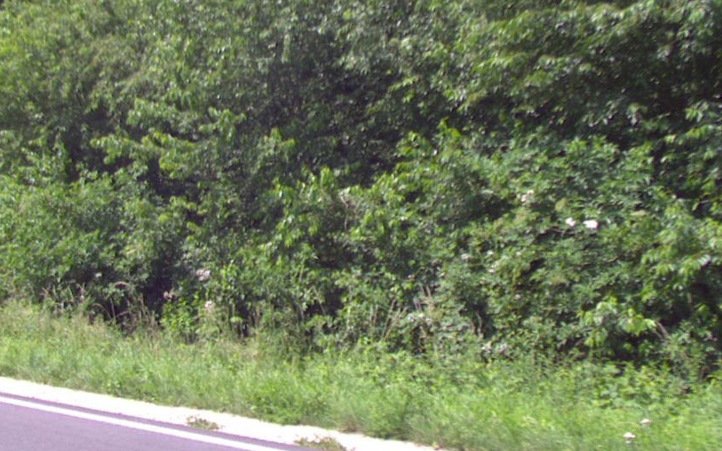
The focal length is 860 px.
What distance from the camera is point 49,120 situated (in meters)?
16.3

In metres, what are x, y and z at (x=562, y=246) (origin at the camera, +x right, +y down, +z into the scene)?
(2.27, 0.23, 10.56)

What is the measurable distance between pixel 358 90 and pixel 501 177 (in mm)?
6130

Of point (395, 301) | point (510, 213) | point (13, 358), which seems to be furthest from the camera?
point (395, 301)

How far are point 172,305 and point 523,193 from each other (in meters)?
5.75

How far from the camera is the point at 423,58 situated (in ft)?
43.7

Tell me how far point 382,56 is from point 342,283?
12.5ft

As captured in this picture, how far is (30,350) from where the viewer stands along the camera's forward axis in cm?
916

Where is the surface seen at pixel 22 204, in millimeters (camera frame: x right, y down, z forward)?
(-6154, -379, 14860)

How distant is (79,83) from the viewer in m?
15.5

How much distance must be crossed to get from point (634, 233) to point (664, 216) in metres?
0.63

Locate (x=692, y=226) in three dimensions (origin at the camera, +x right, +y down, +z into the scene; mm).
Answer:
(3230, 9, 9335)

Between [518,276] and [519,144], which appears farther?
[519,144]

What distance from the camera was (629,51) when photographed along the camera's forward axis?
12.9 m

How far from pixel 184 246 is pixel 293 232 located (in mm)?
2367

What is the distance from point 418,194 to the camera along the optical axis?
13818 mm

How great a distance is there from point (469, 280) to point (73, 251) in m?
6.26

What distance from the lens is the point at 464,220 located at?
38.7 feet

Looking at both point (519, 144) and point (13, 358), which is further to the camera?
point (519, 144)

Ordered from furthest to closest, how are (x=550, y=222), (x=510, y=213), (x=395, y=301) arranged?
(x=395, y=301), (x=510, y=213), (x=550, y=222)

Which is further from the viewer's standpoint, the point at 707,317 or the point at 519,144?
the point at 519,144

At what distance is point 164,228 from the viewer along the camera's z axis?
43.3ft

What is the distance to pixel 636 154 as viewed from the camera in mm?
10605
